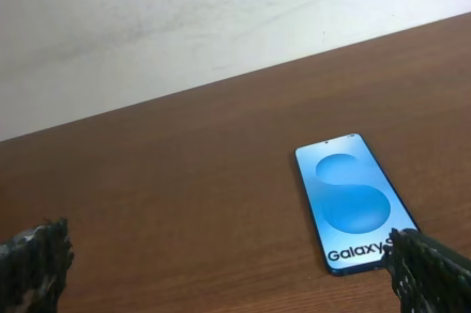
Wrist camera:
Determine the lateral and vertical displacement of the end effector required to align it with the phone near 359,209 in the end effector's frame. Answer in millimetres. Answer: Right by 106 mm; down by 125 mm
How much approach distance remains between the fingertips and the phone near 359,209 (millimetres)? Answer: 161 mm
